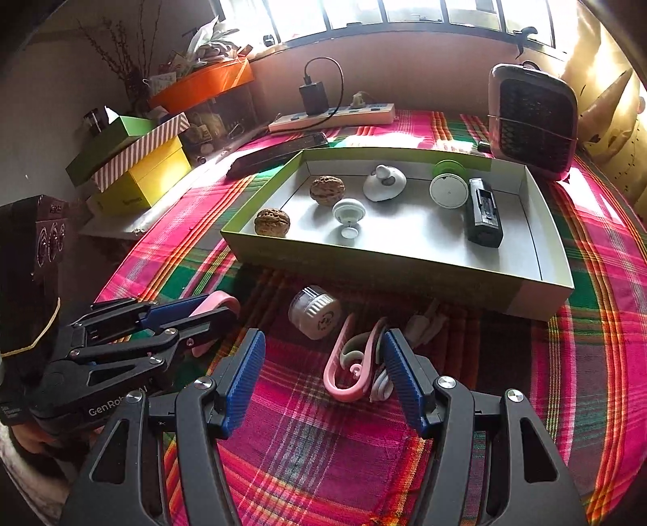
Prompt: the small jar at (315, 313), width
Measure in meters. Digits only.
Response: 0.029

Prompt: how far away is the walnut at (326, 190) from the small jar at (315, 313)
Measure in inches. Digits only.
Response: 4.9

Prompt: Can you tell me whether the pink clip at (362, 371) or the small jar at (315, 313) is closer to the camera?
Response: pink clip

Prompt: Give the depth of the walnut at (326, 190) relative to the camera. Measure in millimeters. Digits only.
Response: 210

